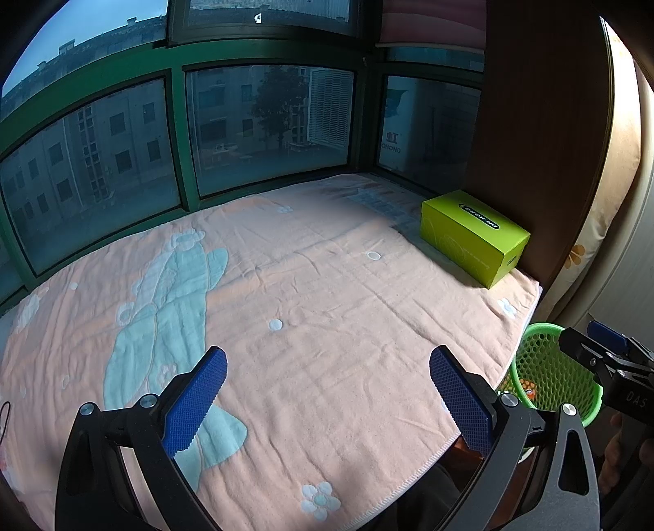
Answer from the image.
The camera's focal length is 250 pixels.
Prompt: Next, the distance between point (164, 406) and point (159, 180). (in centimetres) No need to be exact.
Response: 68 centimetres

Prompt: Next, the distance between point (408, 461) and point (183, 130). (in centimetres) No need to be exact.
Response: 77 centimetres

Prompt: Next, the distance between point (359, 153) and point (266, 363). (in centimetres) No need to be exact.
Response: 81 centimetres

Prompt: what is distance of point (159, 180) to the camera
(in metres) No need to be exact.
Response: 0.53 metres

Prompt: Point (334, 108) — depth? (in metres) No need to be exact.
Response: 0.72 metres

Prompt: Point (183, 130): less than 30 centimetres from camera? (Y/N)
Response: N

